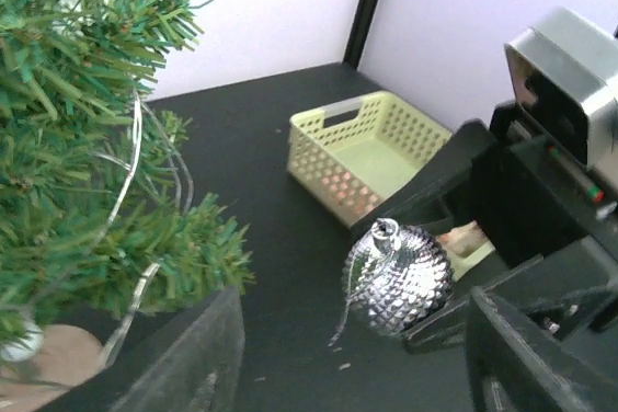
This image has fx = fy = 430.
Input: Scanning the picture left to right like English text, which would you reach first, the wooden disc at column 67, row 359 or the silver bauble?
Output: the wooden disc
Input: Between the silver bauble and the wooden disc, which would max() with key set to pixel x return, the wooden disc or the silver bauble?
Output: the silver bauble
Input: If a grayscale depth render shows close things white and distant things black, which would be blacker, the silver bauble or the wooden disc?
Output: the wooden disc
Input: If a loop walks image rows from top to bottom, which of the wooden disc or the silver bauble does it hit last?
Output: the wooden disc
